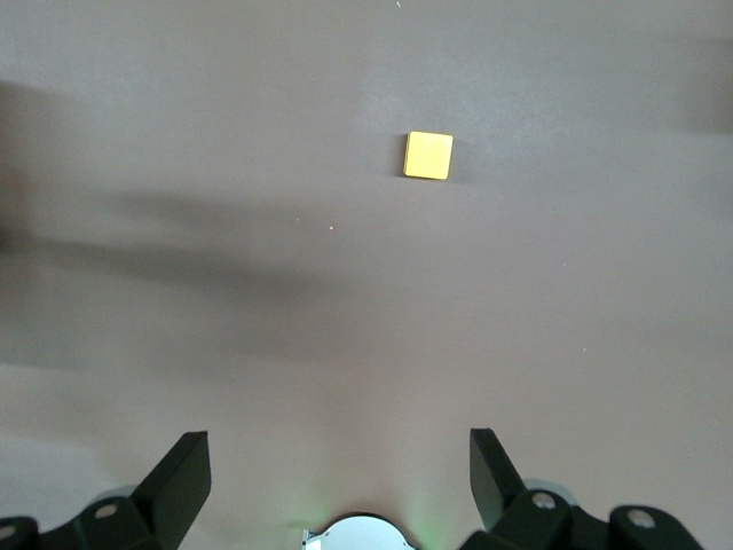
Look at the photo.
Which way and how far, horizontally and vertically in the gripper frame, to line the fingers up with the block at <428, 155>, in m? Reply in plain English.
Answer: To line the gripper up with the block at <428, 155> in its own frame, it should move 0.083 metres to the right and 0.158 metres up.
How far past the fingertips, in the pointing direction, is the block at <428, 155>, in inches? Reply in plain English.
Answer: The approach-axis offset between the TCP and the block at <428, 155> is 14.4 inches.
